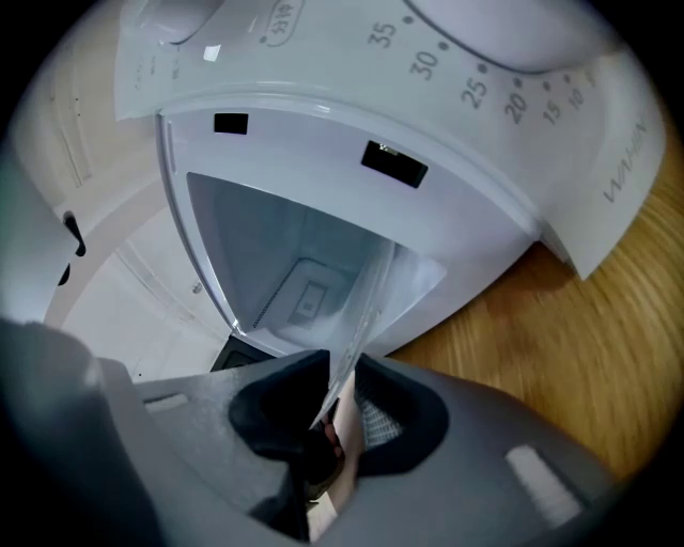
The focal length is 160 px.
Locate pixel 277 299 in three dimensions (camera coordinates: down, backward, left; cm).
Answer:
(6.5, -33.8, 14.5)

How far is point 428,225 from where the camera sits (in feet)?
0.213

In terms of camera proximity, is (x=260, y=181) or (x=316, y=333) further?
(x=316, y=333)

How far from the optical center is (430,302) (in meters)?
0.096

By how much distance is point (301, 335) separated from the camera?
1.018ft

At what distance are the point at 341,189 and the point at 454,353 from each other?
0.432 feet

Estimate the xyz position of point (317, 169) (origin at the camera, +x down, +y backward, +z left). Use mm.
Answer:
(-43, -61, 11)

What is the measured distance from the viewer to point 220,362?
22.1cm

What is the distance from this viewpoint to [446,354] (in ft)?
0.345

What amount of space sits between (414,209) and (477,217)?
0.028 meters

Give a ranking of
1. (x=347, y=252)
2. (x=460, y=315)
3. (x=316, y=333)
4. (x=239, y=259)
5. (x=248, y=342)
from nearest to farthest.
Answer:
(x=460, y=315), (x=239, y=259), (x=248, y=342), (x=316, y=333), (x=347, y=252)

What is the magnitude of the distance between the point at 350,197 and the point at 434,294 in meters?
0.074

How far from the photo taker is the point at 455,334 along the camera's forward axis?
10.5cm

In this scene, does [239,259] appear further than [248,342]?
No

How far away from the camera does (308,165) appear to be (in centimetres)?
6.1

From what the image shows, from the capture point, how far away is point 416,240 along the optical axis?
0.234 feet

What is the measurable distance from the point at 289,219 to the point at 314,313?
21.8cm

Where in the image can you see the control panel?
[480,63]
